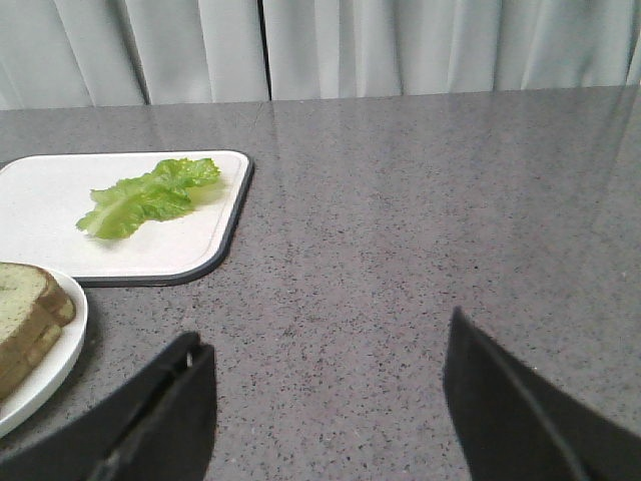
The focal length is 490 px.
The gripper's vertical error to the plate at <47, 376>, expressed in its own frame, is 5.2 in down.
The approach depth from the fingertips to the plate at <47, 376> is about 6.7 in.
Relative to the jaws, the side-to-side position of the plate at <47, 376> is 7.1 in left.
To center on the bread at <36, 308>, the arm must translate left.
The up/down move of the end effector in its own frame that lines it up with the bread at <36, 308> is 4.1 in down.
